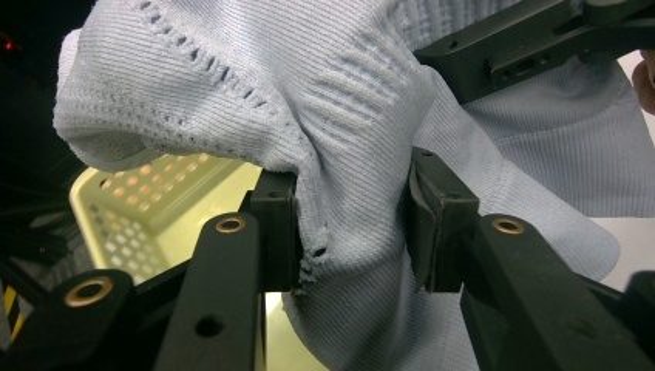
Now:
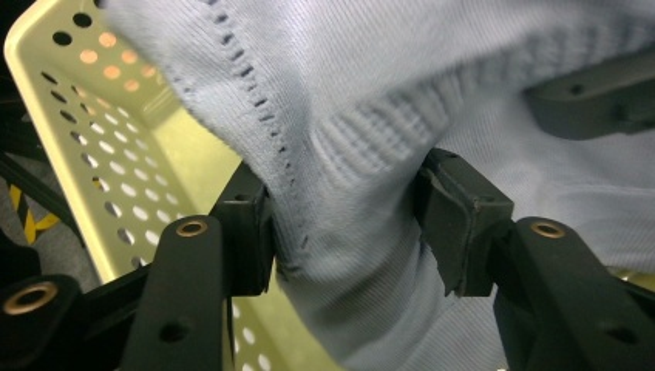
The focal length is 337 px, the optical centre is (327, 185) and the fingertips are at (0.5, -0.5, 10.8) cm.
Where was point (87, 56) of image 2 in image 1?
[118, 192]
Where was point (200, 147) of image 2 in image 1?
[189, 247]
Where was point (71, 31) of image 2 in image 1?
[111, 179]
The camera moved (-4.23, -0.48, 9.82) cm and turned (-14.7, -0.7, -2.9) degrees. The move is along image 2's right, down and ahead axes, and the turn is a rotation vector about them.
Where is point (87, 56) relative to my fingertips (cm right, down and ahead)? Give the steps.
Match in image 1: (118, 192)
Lens distortion: small
With the camera's turn undone = (118, 192) rotated by (14.7, 0.7, 2.9) degrees = (119, 93)
Disparity in y = 93 - 56 = 37 px
Pixels from centre = 93 - 185 = -92 px
Depth = (focal length * move down - pixels from centre * move ahead) / disparity = (337 * (-0.48) - (-92) * 9.82) / 37 = (-161.76 - (-903.44)) / 37 = 741.68 / 37 = 20.0 cm
Right of the camera ~ -14.5 cm
Down from the camera ~ -7.8 cm
From the fingertips = (right, down, depth) - fingertips = (-14.5, -7.8, 20.0) - (0.5, -0.5, 10.8) = (-15.0, -7.3, 9.2) cm
If I closed now, would that point be between the fingertips? no
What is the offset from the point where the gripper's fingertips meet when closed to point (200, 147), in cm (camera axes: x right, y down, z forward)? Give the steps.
Match in image 1: (189, 247)
Lens distortion: small
With the camera's turn undone = (189, 247) rotated by (14.7, 0.7, 2.9) degrees = (195, 153)
Disparity in y = 153 - 147 = 6 px, too small to triangulate
Depth ~ 22.9 cm
Right of the camera = (x - centre x) * depth / focal length = (200 - 327) * 22.9 / 337 = -8.6 cm
Down from the camera = (y - centre y) * depth / focal length = (147 - 185) * 22.9 / 337 = -2.6 cm
From the fingertips = (right, down, depth) - fingertips = (-8.6, -2.6, 22.9) - (0.5, -0.5, 10.8) = (-9.1, -2.1, 12.1) cm
If I closed now, would that point be between the fingertips? no
